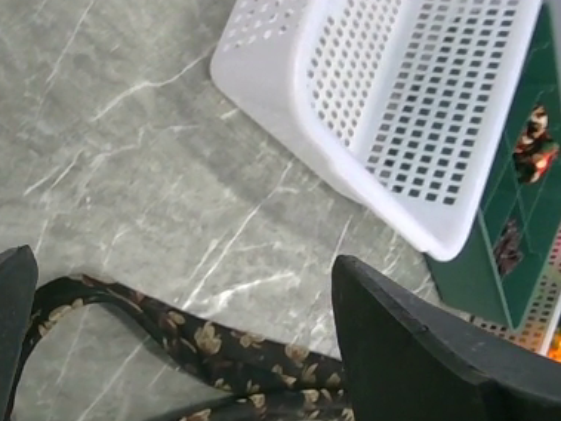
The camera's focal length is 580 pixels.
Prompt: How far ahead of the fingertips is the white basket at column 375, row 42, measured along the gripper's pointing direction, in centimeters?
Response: 34.3 cm.

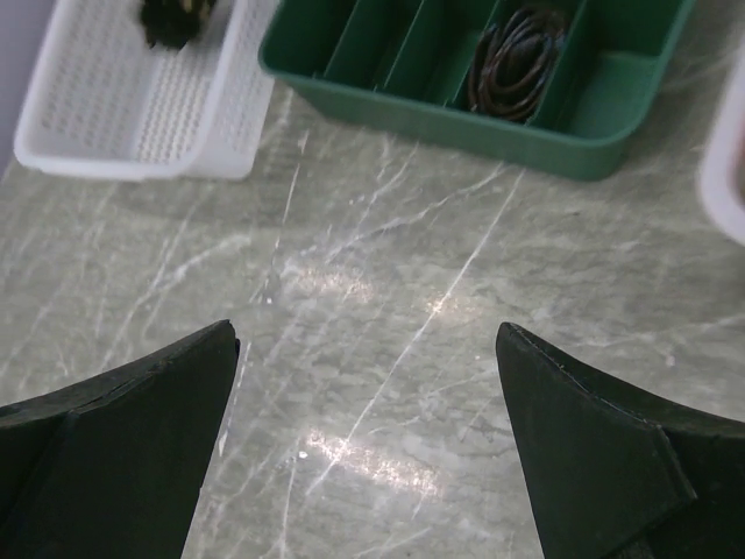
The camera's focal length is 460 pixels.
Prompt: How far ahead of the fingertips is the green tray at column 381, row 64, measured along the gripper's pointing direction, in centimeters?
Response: 35.2 cm.

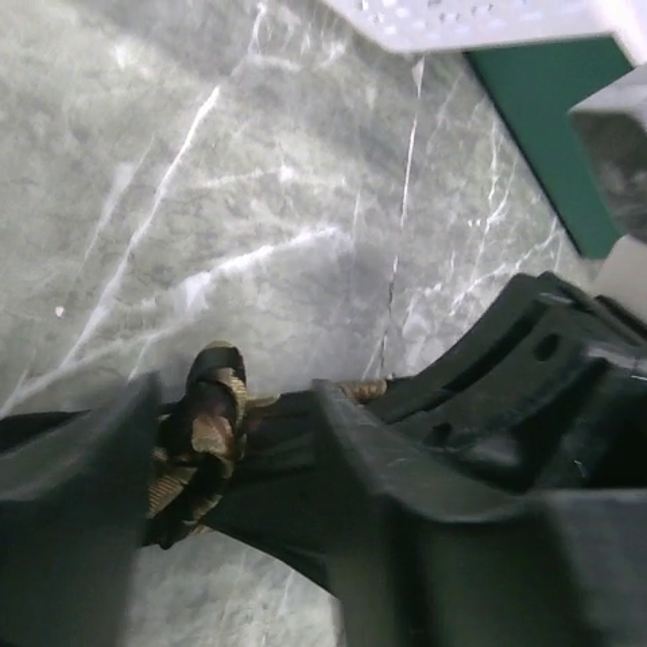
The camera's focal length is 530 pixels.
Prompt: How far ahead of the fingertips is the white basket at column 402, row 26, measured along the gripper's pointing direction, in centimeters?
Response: 15.5 cm.

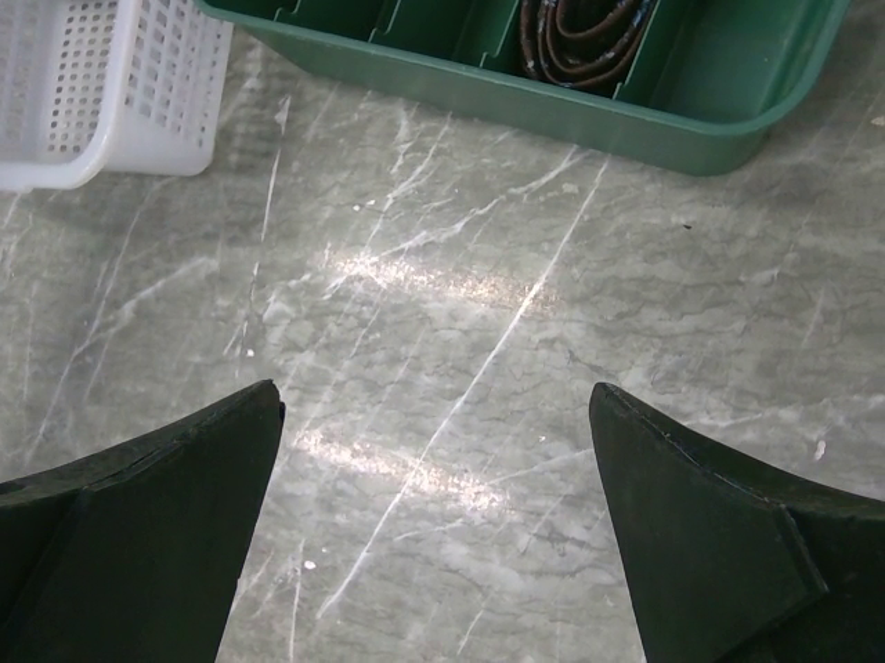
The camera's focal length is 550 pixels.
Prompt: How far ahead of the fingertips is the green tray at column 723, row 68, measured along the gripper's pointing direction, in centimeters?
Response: 19.2 cm.

